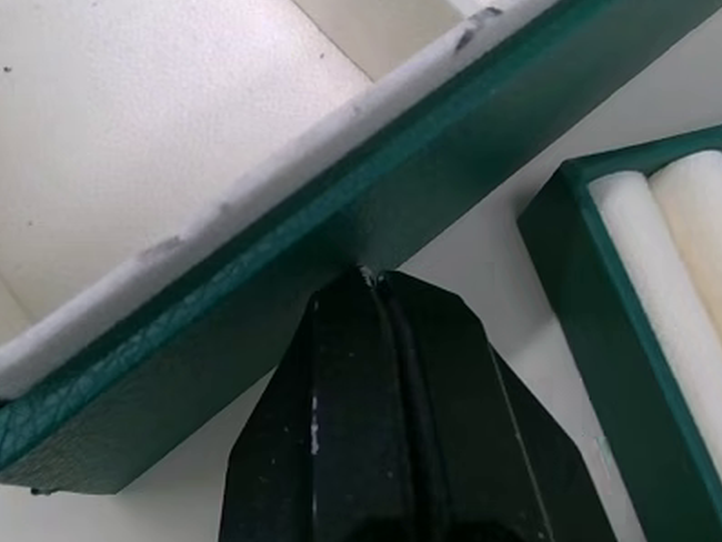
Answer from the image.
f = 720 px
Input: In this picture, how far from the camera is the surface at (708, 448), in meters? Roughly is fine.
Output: About 0.10 m.
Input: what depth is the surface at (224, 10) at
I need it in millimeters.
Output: About 133 mm.
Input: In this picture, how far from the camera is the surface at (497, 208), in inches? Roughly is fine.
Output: About 5 in.
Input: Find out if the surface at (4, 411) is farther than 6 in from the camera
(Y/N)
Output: N.
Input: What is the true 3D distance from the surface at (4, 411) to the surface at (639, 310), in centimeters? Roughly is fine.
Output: About 8 cm.
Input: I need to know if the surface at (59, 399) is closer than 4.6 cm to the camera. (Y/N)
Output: N.
